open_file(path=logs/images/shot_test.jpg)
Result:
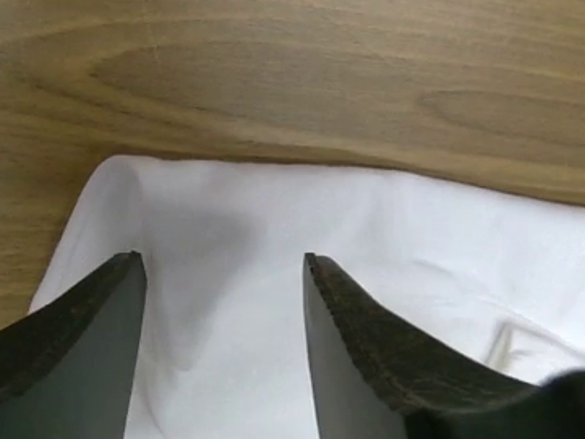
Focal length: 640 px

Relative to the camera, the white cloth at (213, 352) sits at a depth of 19.7 centimetres.
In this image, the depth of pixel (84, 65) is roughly 15.5 centimetres.
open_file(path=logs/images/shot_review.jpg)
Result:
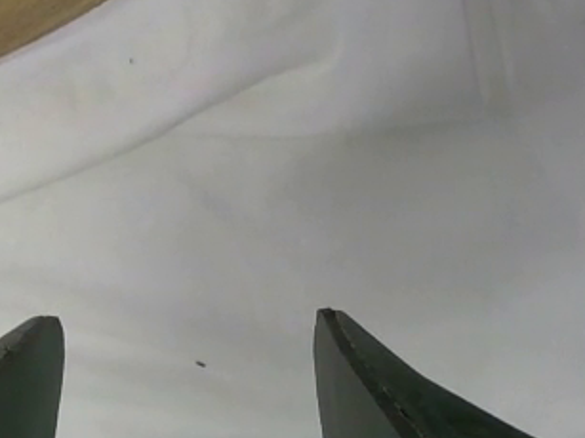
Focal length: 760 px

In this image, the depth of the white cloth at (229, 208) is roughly 21.8 centimetres.
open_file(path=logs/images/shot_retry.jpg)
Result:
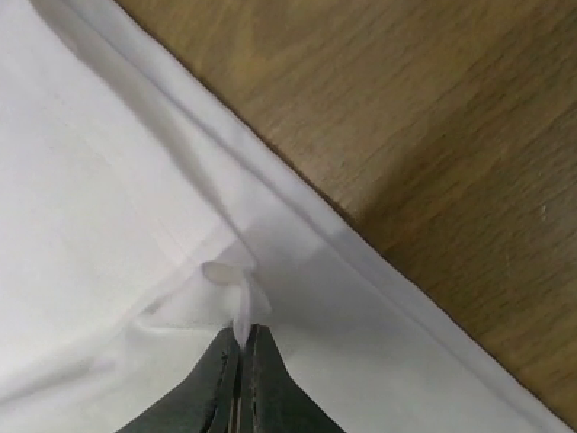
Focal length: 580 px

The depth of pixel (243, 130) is 14.5 centimetres.
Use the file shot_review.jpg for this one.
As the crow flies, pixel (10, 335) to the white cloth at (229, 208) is 10.1 centimetres.
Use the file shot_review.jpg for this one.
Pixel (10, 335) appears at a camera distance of 12.4 centimetres.
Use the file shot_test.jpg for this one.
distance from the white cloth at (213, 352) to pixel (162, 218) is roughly 4.8 centimetres
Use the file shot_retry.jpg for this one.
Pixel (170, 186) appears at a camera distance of 15.4 centimetres.
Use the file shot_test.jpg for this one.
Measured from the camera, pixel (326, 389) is 11.5 centimetres away.
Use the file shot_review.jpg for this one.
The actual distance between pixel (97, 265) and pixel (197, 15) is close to 8.5 centimetres.
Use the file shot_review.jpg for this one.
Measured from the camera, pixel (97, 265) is 23.5 centimetres away.
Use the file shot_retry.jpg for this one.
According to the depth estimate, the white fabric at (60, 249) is 17.1 centimetres from the camera.
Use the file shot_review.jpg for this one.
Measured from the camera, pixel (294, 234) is 21.6 centimetres away.
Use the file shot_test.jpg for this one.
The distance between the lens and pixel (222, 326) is 19.5 centimetres.
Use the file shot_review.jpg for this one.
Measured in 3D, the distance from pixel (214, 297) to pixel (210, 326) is 1.0 centimetres.
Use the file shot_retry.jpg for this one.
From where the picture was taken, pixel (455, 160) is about 13.4 centimetres away.
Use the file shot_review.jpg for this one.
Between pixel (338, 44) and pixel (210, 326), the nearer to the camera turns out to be pixel (338, 44).
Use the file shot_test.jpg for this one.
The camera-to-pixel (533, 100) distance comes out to 20.7 centimetres.
